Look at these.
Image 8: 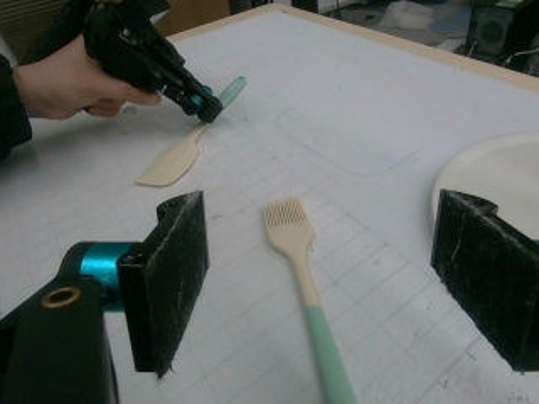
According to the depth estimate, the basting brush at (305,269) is 9 inches from the camera.
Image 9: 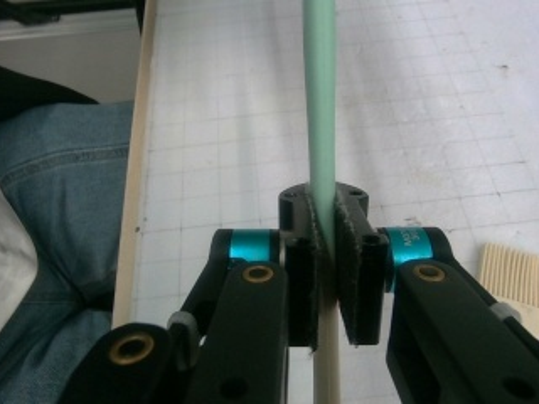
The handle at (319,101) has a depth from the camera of 3 inches.
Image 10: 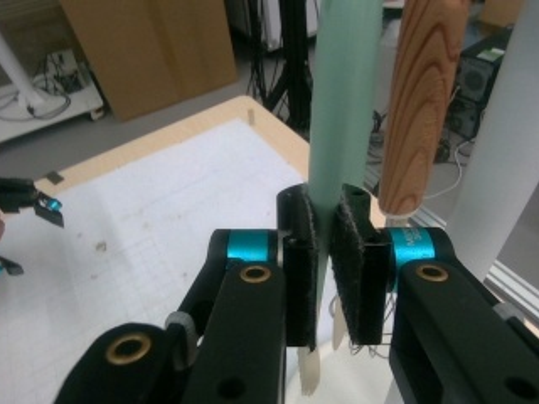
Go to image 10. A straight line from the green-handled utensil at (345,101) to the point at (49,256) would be 24 inches long.
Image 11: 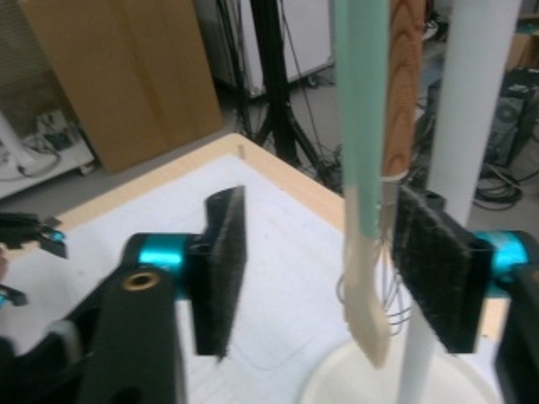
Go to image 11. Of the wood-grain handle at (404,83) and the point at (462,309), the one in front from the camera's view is the point at (462,309).
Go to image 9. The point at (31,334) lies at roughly 12 inches from the camera.
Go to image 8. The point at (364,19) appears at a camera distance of 94 inches.
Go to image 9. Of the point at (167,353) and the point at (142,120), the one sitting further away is the point at (142,120).
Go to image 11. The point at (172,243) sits 3 inches from the camera.
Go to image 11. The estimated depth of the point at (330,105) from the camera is 92 inches.
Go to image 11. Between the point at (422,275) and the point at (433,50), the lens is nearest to the point at (422,275).
